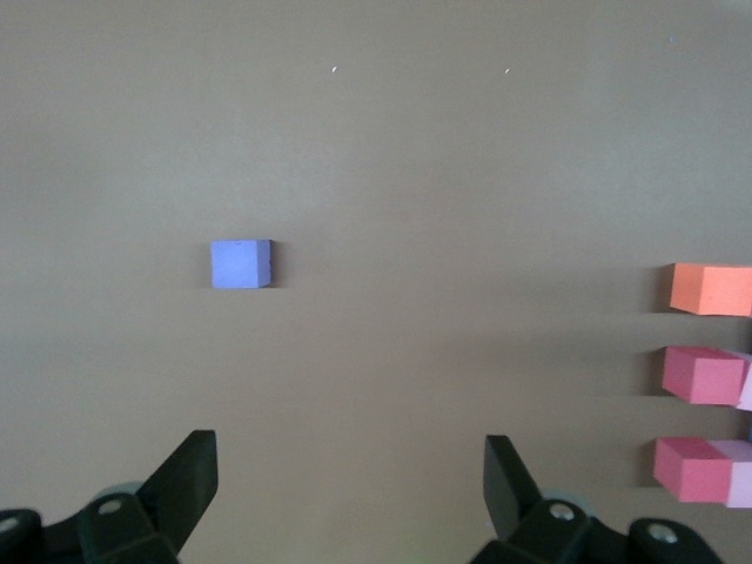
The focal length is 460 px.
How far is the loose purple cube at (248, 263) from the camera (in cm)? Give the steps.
Real size ≈ 7.5 cm
Edge pixels: (210, 263), (270, 263)
Size in pixels = 270 - 210 = 60 px
Depth = focal length * real size / size in pixels = 460 * 7.5 / 60 = 57.5 cm
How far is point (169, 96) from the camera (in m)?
0.599
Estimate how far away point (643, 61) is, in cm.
57.0
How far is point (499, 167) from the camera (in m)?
0.593
